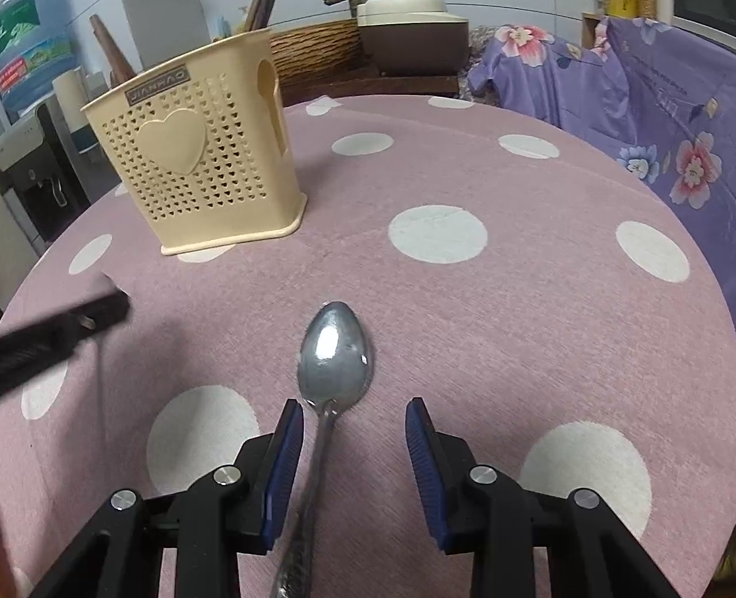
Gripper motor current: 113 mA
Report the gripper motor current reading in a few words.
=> 113 mA
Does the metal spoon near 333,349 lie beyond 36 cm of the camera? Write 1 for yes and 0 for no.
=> 0
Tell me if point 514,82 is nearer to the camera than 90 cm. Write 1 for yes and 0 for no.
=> 1
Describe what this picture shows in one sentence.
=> A metal spoon lies between two dark gripper fingers on a pink surface with white dots, with a perforated cream basket behind it and a purple floral cloth in the background.
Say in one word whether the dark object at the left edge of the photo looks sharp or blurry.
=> Blurry
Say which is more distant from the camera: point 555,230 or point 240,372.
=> point 555,230
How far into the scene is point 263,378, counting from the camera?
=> about 17.7 cm
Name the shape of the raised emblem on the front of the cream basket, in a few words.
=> A heart
